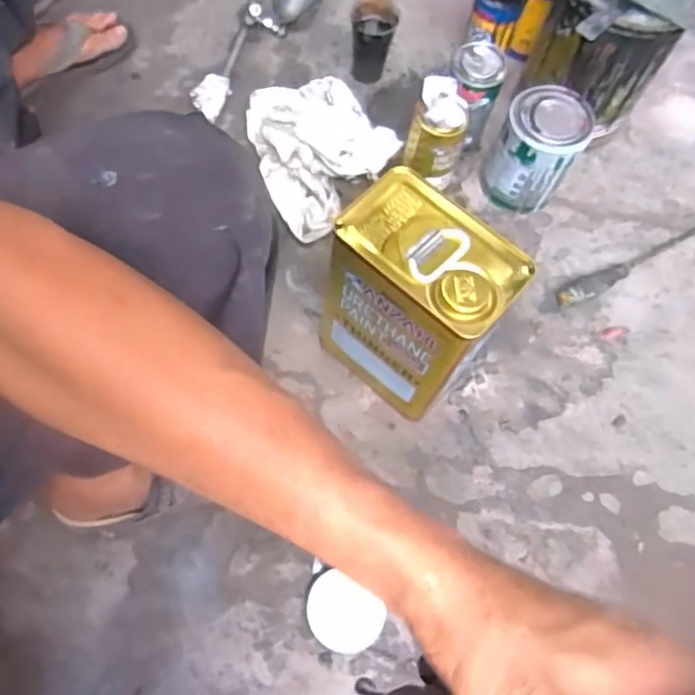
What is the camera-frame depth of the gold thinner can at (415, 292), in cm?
67.7
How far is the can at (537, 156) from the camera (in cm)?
84.4
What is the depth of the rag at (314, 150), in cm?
89.1
